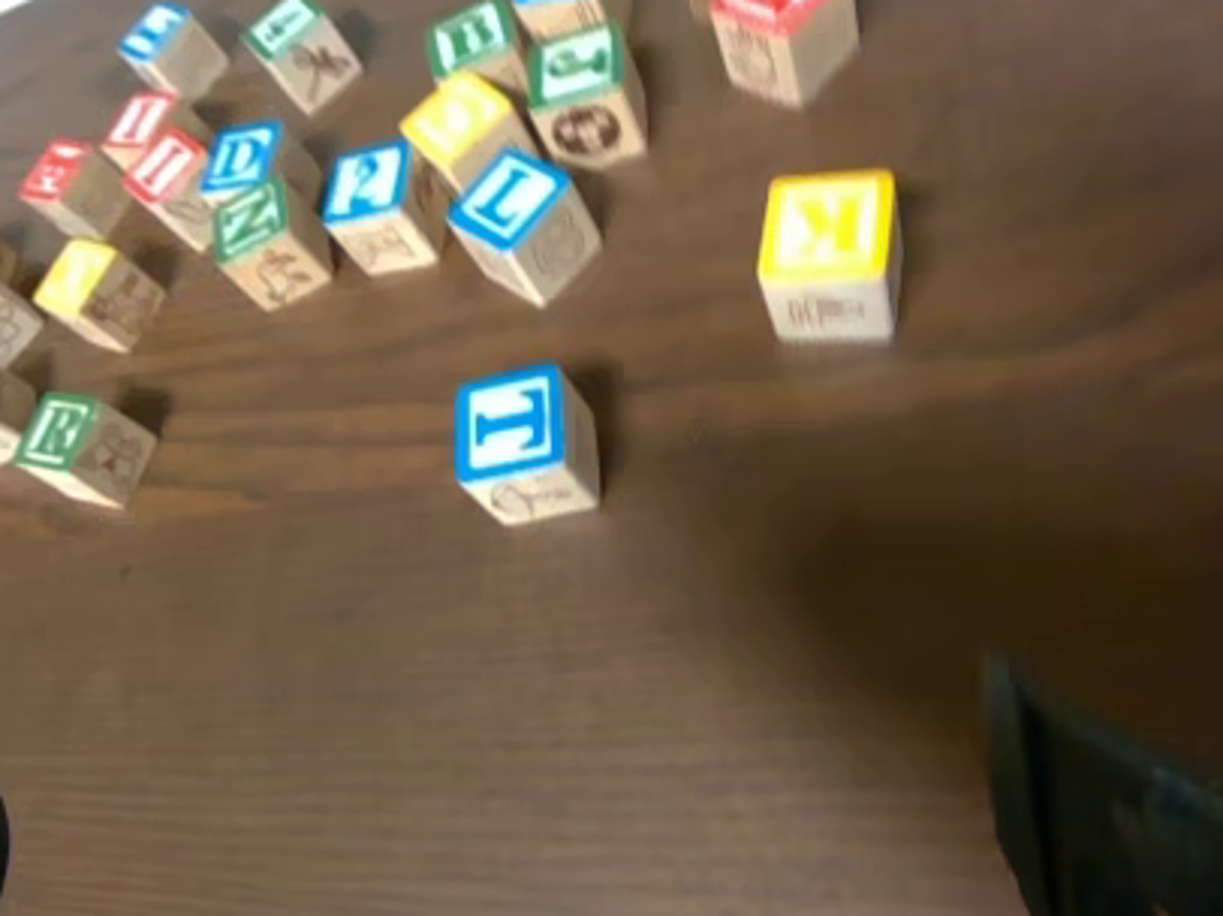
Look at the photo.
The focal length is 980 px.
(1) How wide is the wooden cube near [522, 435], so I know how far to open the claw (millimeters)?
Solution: Looks like 39 millimeters.
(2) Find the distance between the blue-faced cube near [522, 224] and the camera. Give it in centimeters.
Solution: Somewhere near 28.3 centimeters.
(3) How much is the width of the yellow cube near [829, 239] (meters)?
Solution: Probably around 0.032 meters.
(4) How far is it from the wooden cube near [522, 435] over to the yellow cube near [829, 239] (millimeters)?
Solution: 89 millimeters or so.
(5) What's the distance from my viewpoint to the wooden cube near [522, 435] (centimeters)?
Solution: Roughly 25.2 centimeters from the viewpoint.
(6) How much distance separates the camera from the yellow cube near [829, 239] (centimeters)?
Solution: About 23.8 centimeters from the camera.
